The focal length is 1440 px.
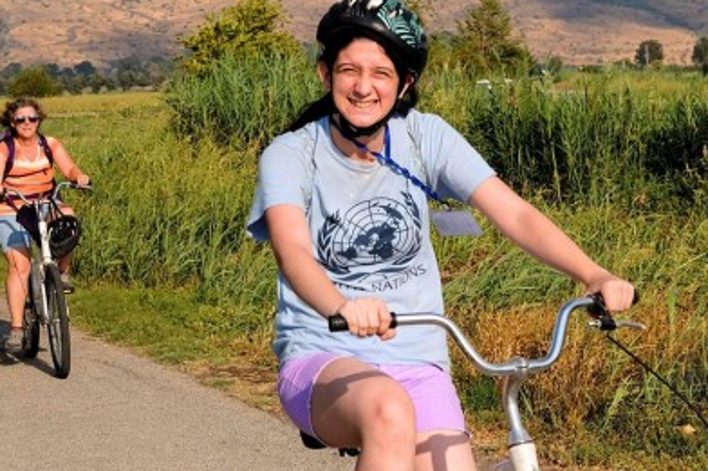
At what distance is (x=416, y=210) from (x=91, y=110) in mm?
62365

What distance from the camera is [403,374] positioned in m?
3.55

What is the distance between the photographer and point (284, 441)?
764 cm

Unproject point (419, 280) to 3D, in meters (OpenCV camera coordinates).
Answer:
(0.17, 0.12, 3.72)

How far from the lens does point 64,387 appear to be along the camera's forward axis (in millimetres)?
9252

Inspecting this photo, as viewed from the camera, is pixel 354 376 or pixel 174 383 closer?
pixel 354 376

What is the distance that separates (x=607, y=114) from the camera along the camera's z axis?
13373 mm

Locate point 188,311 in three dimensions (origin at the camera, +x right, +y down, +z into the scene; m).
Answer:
(-1.35, 0.62, 11.74)

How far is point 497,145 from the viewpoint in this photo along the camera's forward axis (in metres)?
14.0

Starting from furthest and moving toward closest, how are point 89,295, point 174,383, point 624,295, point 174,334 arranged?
1. point 89,295
2. point 174,334
3. point 174,383
4. point 624,295

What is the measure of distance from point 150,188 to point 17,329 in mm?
4476

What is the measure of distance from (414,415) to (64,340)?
21.0ft

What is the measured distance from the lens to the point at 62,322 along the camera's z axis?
944cm

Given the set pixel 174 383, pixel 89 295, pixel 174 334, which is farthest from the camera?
pixel 89 295

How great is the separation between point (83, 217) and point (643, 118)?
18.6ft

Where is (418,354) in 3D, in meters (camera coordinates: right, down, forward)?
(0.16, 0.30, 3.60)

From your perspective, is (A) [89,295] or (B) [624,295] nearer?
(B) [624,295]

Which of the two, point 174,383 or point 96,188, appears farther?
point 96,188

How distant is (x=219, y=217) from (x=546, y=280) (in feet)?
13.8

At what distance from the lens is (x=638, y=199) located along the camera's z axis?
41.4ft

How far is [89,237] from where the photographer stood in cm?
1427

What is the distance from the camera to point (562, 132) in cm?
1324

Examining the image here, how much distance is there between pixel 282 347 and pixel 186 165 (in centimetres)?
1176
